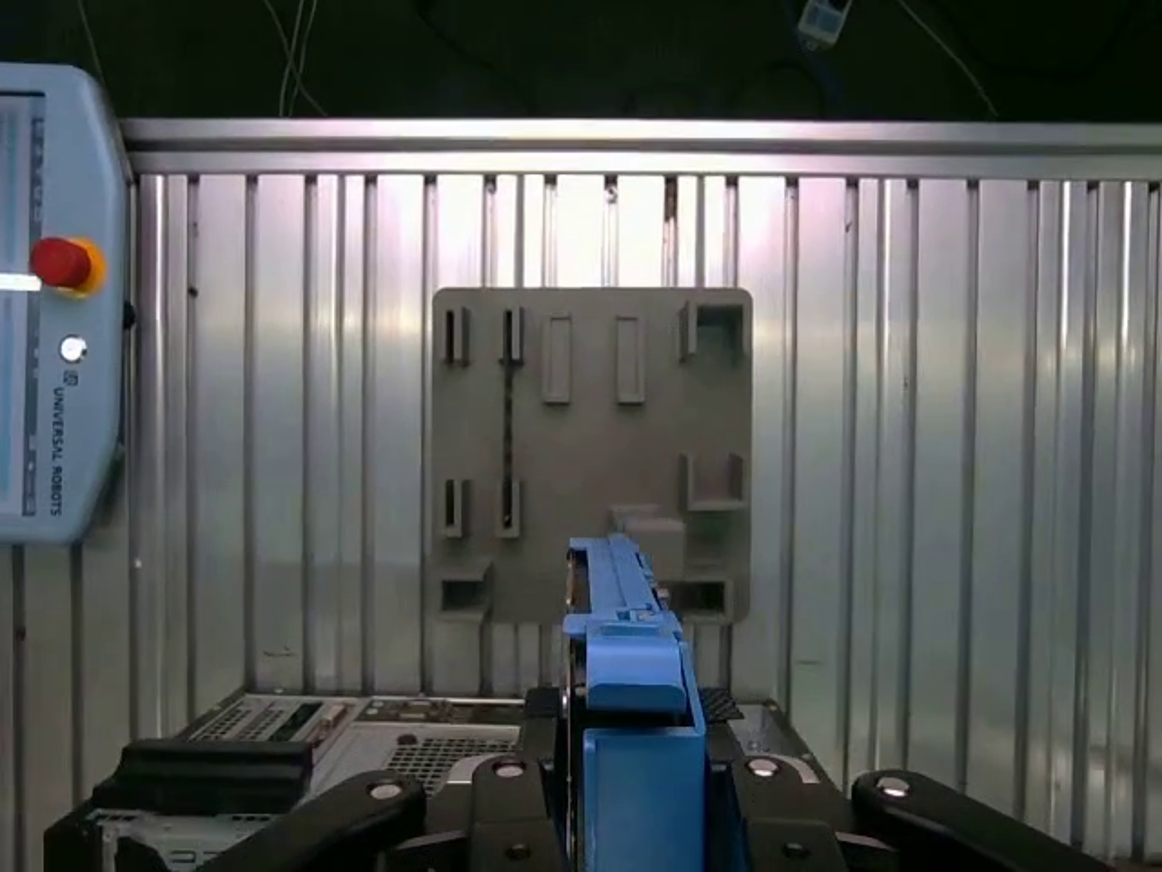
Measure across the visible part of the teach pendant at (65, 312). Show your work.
Actual span ~ 29.4 cm
Edge pixels: (65, 66), (65, 544)
Span in the image = 544 - 66 = 478 px
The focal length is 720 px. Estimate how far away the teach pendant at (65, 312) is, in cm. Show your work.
Depth = focal length * actual span / span in the image = 720 * 29.4 / 478 = 44.3 cm
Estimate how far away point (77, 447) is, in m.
0.44
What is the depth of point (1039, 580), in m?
0.47
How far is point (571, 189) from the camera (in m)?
0.48
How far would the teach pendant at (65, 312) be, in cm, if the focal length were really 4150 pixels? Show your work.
Depth = focal length * actual span / span in the image = 4150 * 29.4 / 478 = 255.3 cm
